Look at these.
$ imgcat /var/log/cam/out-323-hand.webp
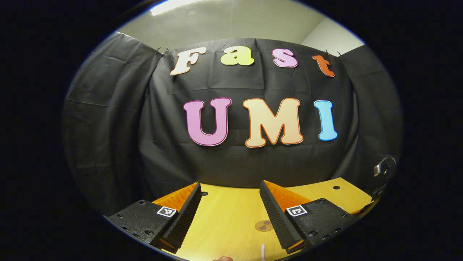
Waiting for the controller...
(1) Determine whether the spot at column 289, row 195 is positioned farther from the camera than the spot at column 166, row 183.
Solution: no
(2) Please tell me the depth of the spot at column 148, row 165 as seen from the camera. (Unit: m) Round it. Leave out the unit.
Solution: 0.62
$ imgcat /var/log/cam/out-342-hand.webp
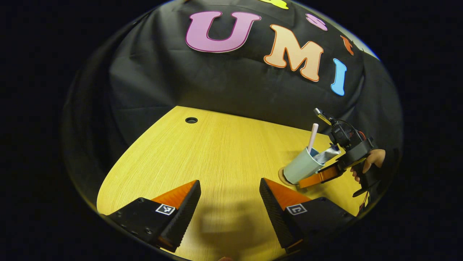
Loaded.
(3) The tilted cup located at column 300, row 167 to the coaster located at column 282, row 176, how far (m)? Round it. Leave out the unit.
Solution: 0.08
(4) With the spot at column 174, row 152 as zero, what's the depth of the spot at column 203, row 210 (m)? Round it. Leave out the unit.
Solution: -0.12
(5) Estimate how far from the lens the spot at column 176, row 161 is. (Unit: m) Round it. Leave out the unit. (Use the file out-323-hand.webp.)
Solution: 0.68
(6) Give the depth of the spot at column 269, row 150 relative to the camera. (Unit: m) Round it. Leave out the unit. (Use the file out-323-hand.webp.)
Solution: 0.60
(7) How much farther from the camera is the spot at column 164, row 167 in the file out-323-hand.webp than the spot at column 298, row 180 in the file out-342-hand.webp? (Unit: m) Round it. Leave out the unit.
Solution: 0.37
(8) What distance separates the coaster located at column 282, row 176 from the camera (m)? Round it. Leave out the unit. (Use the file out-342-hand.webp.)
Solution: 0.31
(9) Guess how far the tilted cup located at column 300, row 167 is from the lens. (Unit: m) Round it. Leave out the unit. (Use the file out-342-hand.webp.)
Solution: 0.25
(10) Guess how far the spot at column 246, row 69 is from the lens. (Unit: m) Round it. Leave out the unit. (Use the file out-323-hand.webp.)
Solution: 0.60
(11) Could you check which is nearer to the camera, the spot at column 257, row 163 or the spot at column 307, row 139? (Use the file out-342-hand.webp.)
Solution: spot at column 257, row 163
